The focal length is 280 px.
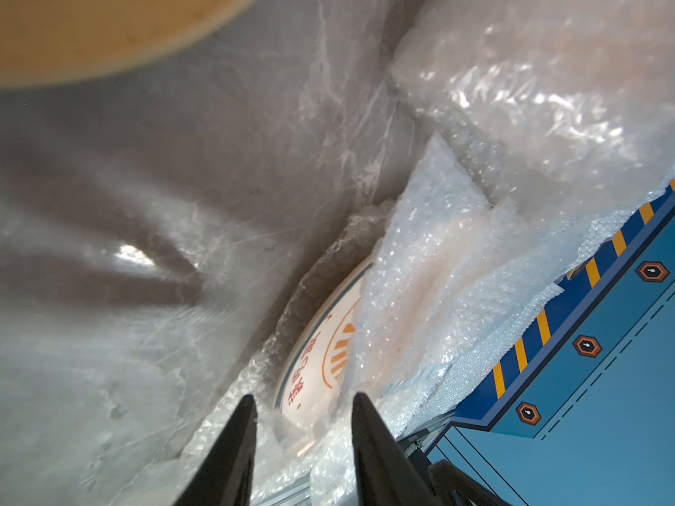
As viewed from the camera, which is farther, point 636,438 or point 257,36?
point 636,438

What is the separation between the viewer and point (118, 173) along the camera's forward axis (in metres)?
0.064

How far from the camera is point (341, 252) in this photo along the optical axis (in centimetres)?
13.6

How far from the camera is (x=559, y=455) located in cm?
68.9

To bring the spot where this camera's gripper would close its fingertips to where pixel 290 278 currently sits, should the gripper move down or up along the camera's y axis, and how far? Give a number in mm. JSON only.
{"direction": "up", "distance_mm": 38}

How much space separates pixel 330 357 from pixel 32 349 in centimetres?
13.0

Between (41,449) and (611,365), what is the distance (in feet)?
3.022

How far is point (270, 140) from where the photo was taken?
86mm

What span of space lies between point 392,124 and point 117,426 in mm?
153

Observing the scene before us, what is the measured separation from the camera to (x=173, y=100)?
64 mm

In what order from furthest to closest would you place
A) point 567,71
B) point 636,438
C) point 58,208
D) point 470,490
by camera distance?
point 636,438 → point 470,490 → point 567,71 → point 58,208

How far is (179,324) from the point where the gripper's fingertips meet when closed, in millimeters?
53

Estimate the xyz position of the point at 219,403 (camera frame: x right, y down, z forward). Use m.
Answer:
(-0.058, 0.068, 0.132)

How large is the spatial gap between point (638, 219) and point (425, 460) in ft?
2.263

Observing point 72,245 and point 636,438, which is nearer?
point 72,245

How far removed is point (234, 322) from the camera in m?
0.114

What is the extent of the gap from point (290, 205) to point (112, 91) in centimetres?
5.9

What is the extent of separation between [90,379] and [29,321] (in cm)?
2.9

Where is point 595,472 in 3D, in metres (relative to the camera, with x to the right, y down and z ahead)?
(0.527, 0.423, 0.656)

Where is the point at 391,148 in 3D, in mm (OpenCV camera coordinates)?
(22, -41, 120)

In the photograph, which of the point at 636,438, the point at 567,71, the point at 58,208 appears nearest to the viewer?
the point at 58,208

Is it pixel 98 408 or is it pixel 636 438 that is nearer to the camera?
pixel 98 408

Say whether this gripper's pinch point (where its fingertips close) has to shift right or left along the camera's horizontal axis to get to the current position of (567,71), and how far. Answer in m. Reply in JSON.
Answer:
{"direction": "right", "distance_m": 0.070}

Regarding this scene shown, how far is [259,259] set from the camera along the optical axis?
0.106 m

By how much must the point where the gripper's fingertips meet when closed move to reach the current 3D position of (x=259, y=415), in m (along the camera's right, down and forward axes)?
(-0.032, 0.034, 0.056)

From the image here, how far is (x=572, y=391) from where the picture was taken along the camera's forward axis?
70.3 centimetres

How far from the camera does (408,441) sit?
54.0cm
